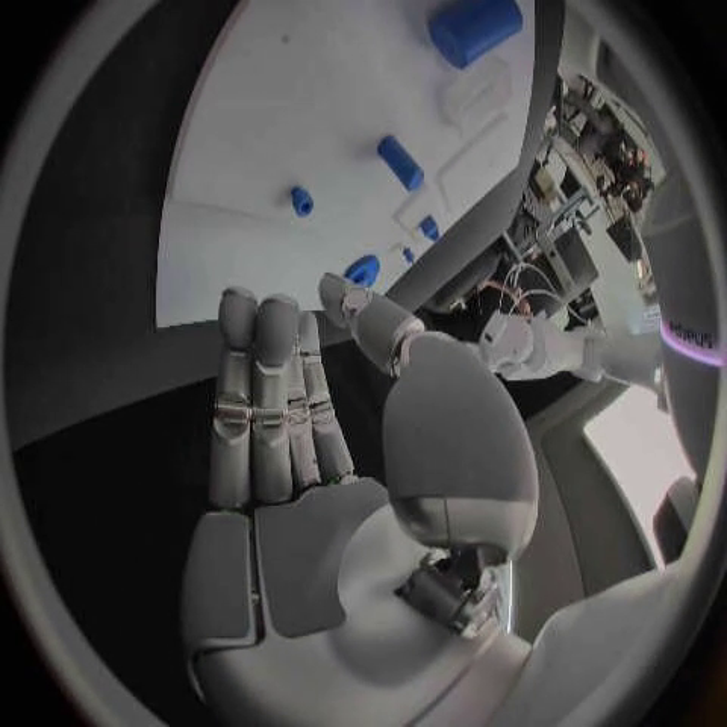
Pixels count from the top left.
Identify whichever of point (199, 283) and point (324, 134) lies farther from the camera. Tell me briefly. Probably point (199, 283).
How much distance separates the camera from point (317, 193), in centimetres? Answer in a sentence. It's roughly 14.2 centimetres from the lens.
Of point (394, 221) and point (193, 323), which sits deeper in the scene? Answer in a sentence. I'd go with point (394, 221).
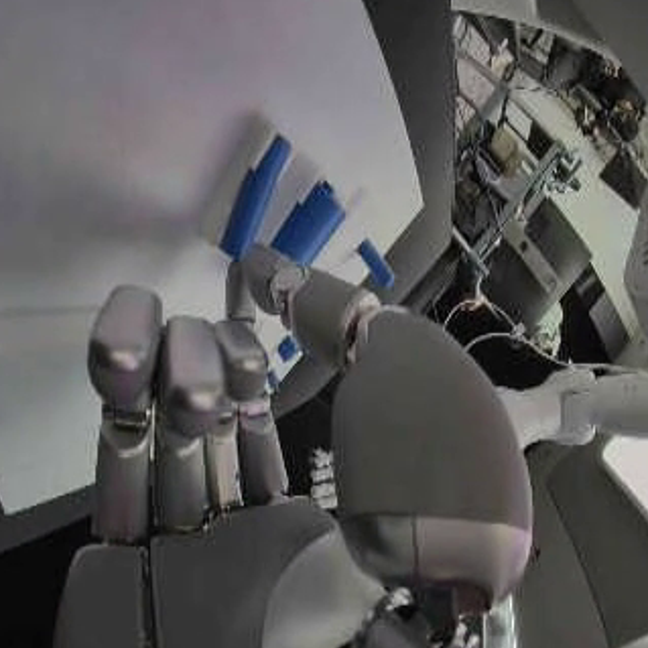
Identify whichever of point (145, 120) and point (181, 202) lies farther from the camera. Tell me briefly. Probably point (181, 202).
How much distance separates the camera from the narrow bar at (263, 191), in centimetres? Answer in a sentence. It's roughly 11.9 centimetres from the lens.
Of point (250, 232) and point (70, 234), which sits deeper in the scene? Answer in a sentence. I'd go with point (250, 232).
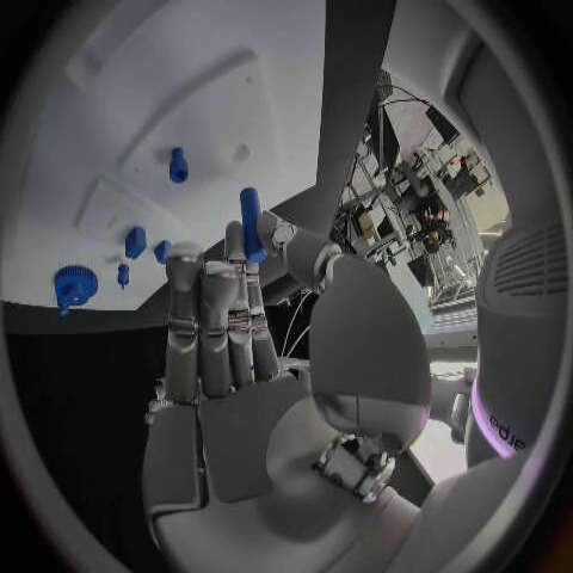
Identify whichever of point (313, 210) and point (324, 122) lies farther from the camera. Tell me briefly. Probably point (313, 210).
How much distance separates the camera from point (270, 122), in centimetres? Answer in a sentence. It's roughly 10.5 centimetres from the lens.
Of point (183, 221) and point (145, 199), which sits deeper in the scene? Answer in a sentence. I'd go with point (183, 221).
